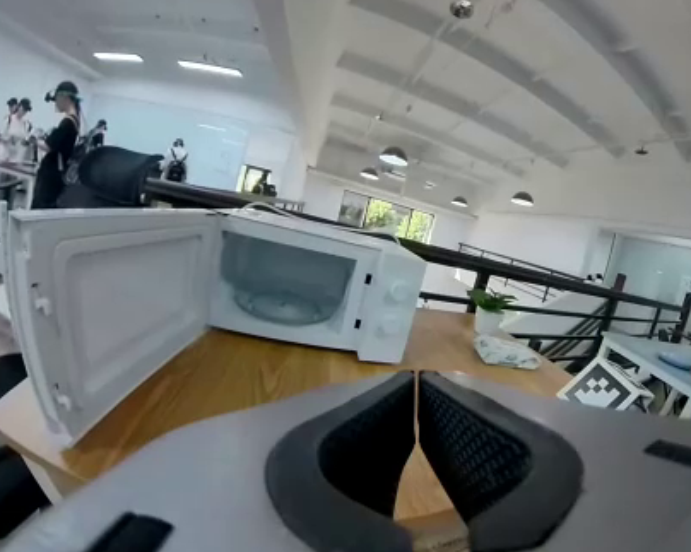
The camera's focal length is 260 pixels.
The distance from the camera to the white microwave at [313, 289] is 0.70 metres.
Between the point at [305, 303] and the point at [288, 29], the object deeper in the scene is the point at [288, 29].
Looking through the camera, the point at [243, 31] is about 3.22 metres away.
The camera's distance to the point at [188, 258] comes out to 0.45 metres.
The point at [366, 270] sits 0.55 metres from the camera.
The camera sees the point at [454, 24] at a depth of 2.19 metres.
The estimated depth of the point at [242, 41] from the camera is 3.37 metres.
